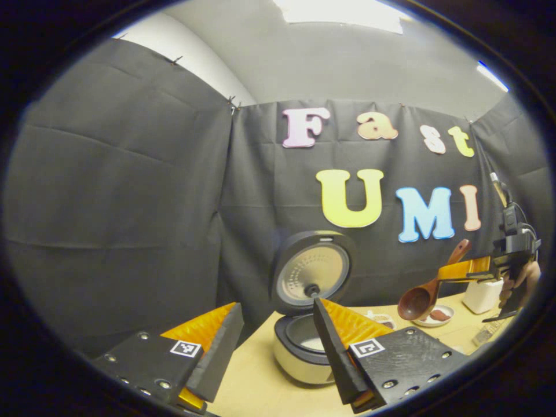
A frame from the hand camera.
Operator: Which is farther out, the spot at pixel 396,97 or the wooden spoon located at 420,300? Use a full sentence.
Robot: Comparing the spot at pixel 396,97 with the wooden spoon located at 420,300, the object at greater depth is the spot at pixel 396,97.
Operator: Which is farther out, the spot at pixel 174,219 or the spot at pixel 313,191? Use a full sentence.
Robot: Comparing the spot at pixel 174,219 with the spot at pixel 313,191, the object at greater depth is the spot at pixel 313,191.
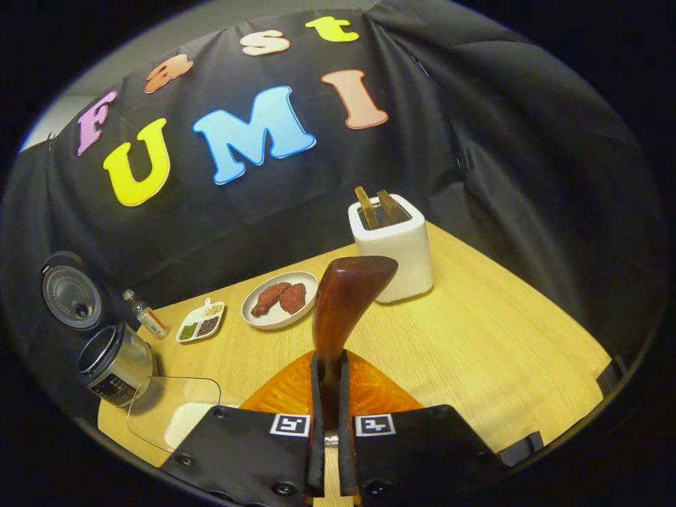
Operator: Which is farther out, the spot at pixel 379,274 or the bench located at 477,338? Use a full sentence.
Robot: Comparing the spot at pixel 379,274 with the bench located at 477,338, the object at greater depth is the bench located at 477,338.
Operator: Which is farther out, the spot at pixel 210,272 or the wooden spoon located at 343,303? Use a full sentence.
Robot: Comparing the spot at pixel 210,272 with the wooden spoon located at 343,303, the object at greater depth is the spot at pixel 210,272.
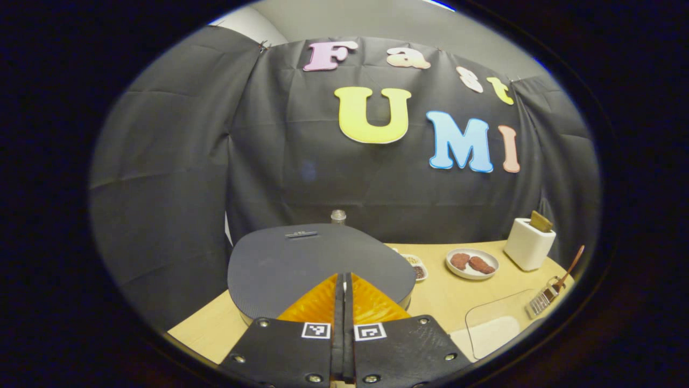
Operator: Which is farther out, the tabletop located at 447,293 or the spot at pixel 309,286? Use a full sentence.
Robot: Comparing the tabletop located at 447,293 with the spot at pixel 309,286, the object at greater depth is the tabletop located at 447,293.
Operator: Which is farther out, the spot at pixel 293,272 or the spot at pixel 241,124? Use a full sentence.
Robot: Comparing the spot at pixel 293,272 with the spot at pixel 241,124, the object at greater depth is the spot at pixel 241,124.
